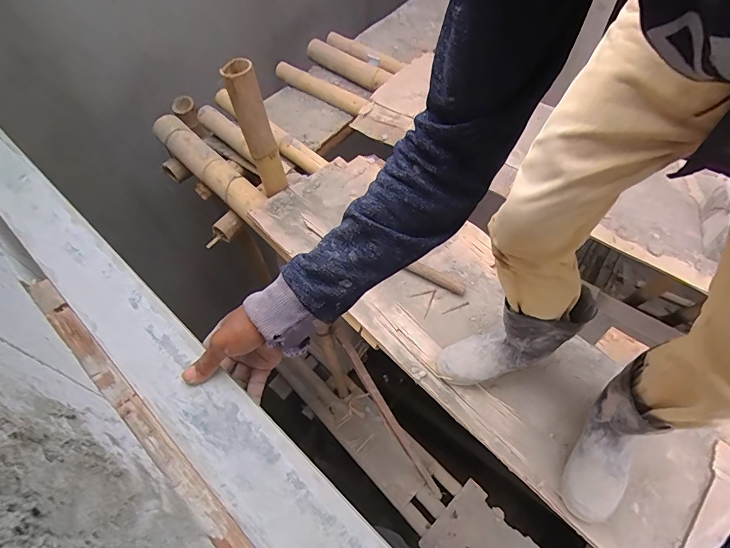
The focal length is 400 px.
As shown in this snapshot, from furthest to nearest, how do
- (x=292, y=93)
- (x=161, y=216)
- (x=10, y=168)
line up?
(x=161, y=216) → (x=292, y=93) → (x=10, y=168)

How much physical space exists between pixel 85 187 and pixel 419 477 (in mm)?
2260

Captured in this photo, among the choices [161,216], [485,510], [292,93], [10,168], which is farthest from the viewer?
[485,510]

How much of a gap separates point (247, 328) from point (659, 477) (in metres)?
0.871

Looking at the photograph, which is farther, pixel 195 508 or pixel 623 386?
pixel 623 386

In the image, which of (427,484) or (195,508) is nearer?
(195,508)

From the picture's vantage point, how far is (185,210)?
6.872ft

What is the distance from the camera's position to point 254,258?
2.250 meters

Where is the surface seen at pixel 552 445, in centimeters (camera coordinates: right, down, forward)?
(37.4, 34.3, 79.3)

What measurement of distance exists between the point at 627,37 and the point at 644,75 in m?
0.047

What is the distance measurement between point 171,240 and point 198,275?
24.2cm

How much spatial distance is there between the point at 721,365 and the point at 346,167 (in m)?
0.989

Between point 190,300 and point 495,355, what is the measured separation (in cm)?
170.3

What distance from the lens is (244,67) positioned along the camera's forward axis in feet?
2.880

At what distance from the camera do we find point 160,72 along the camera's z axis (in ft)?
4.126

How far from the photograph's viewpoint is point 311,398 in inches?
101.29

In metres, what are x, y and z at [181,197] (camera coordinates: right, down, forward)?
(-0.938, -0.389, 2.029)

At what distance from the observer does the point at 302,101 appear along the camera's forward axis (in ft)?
4.783

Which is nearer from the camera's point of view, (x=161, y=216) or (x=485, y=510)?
(x=161, y=216)

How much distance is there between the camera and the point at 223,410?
15.64 inches

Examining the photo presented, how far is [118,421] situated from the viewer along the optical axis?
0.356 meters

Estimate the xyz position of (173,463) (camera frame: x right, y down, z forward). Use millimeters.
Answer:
(-178, 177, 370)

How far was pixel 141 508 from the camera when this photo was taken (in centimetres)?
26.5
